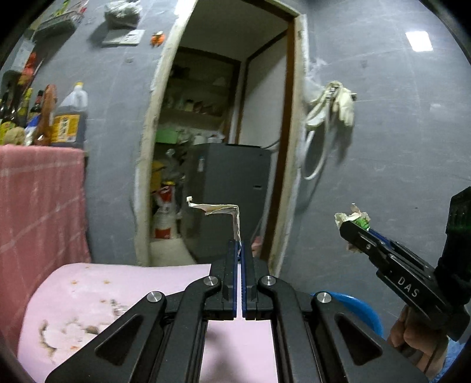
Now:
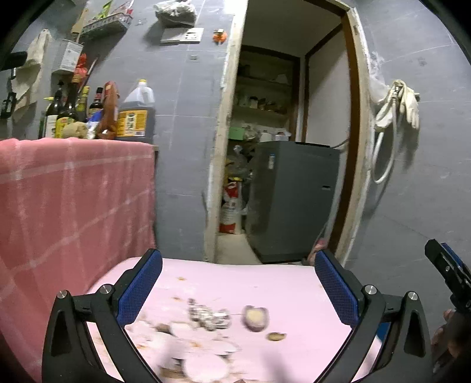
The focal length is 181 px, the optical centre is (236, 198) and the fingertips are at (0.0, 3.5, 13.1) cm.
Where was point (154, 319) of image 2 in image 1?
[84, 321]
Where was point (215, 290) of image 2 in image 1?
[138, 292]
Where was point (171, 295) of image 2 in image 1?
[98, 298]
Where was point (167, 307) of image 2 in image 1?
[95, 310]
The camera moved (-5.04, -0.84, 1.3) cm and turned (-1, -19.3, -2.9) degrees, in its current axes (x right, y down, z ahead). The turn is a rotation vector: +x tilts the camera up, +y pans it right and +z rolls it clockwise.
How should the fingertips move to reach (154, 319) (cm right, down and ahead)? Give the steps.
Same point in image 1: (84, 321)
Lens distortion: too large to triangulate
Estimated depth ≈ 19.5 cm
Right of the camera ≈ -11.6 cm
Down from the camera ≈ 17.2 cm
From the fingertips = (right, down, depth) - fingertips = (-11.6, 17.2, 19.5) - (0.0, 3.5, 13.1) = (-11.6, 13.7, 6.4) cm
Between the fingers? no
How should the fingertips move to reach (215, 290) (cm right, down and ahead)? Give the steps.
Same point in image 1: (138, 292)
Lens distortion: too large to triangulate
Estimated depth ≈ 28.9 cm
Right of the camera ≈ -3.7 cm
Down from the camera ≈ 16.2 cm
From the fingertips = (right, down, depth) - fingertips = (-3.7, 16.2, 28.9) - (0.0, 3.5, 13.1) = (-3.7, 12.7, 15.8) cm
Between the fingers? no
